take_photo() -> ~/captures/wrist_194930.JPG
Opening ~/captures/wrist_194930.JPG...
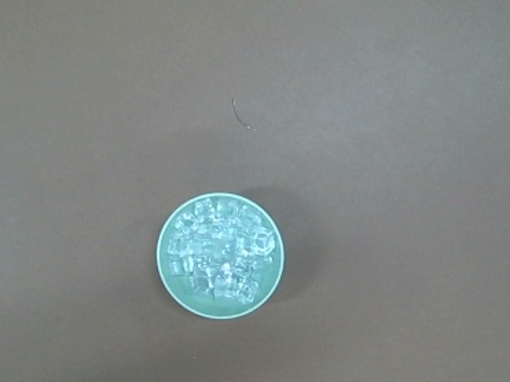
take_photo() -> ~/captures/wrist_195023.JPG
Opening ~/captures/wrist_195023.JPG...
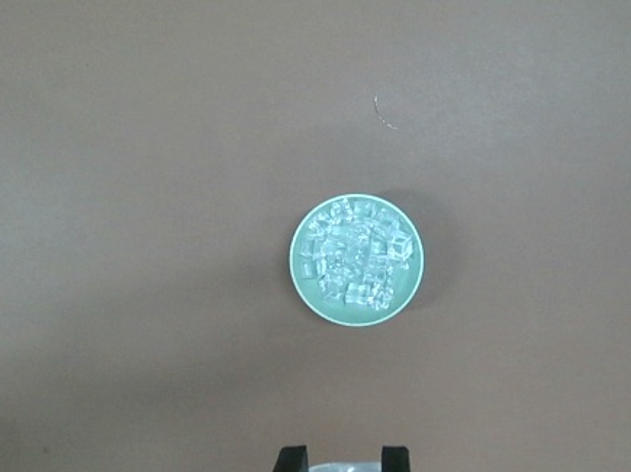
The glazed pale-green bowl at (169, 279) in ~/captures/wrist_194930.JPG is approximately 136 mm in width.
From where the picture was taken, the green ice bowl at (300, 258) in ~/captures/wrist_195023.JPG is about 573 mm away.
